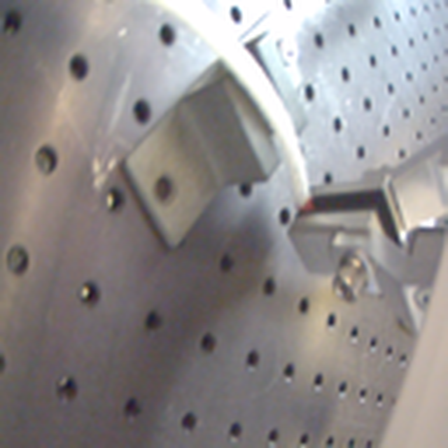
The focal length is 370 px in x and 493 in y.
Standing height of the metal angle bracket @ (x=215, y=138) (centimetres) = 2.8
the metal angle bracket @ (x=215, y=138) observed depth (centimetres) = 12.6
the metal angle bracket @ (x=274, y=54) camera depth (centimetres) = 12.0
